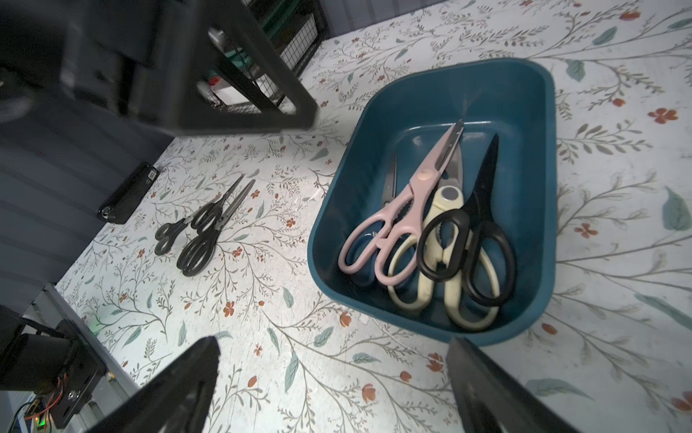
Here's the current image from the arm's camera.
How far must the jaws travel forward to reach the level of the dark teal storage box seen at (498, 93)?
About 210 mm
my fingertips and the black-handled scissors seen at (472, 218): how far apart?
About 171 mm
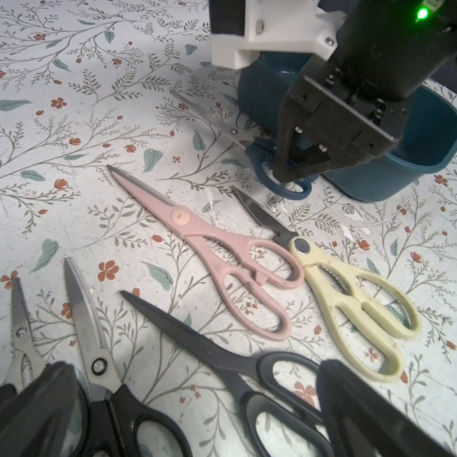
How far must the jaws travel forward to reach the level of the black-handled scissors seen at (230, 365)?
About 57 mm
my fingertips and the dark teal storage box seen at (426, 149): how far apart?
About 370 mm
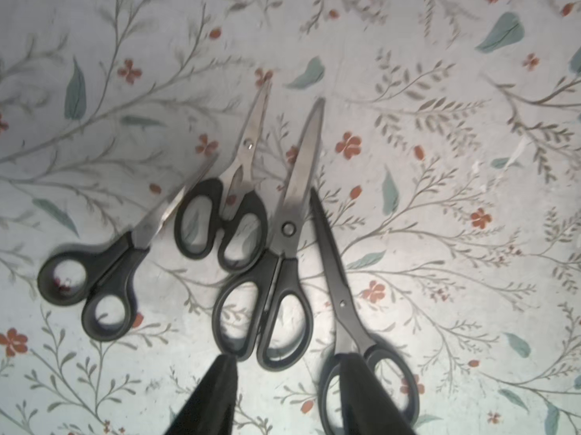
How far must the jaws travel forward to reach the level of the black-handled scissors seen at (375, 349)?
About 59 mm
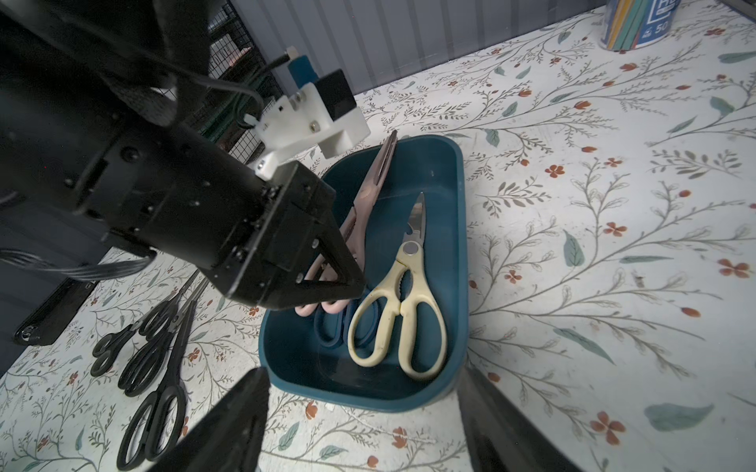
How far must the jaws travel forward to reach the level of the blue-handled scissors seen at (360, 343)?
About 110 mm
